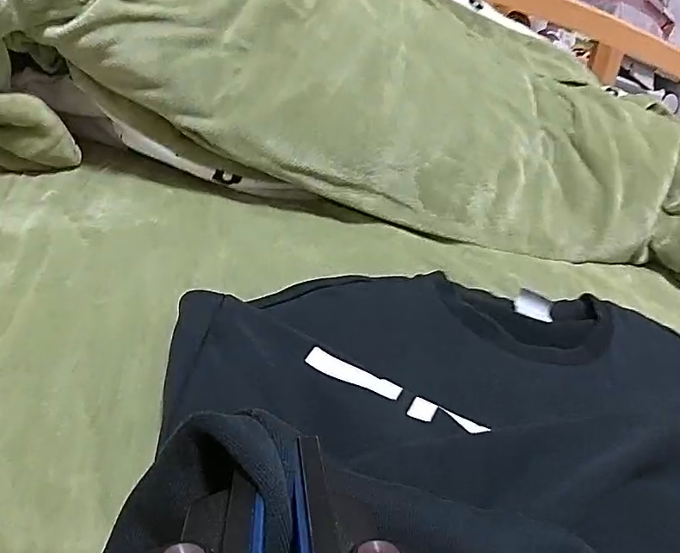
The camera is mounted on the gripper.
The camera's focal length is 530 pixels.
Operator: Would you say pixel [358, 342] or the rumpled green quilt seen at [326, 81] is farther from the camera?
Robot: rumpled green quilt seen at [326, 81]
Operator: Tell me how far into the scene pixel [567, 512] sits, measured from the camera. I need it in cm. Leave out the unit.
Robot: 25
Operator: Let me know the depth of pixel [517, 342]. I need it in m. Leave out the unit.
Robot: 0.39
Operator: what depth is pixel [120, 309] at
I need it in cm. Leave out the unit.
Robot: 34
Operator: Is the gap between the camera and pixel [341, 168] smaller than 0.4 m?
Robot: No
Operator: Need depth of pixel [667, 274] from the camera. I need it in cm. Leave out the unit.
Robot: 56
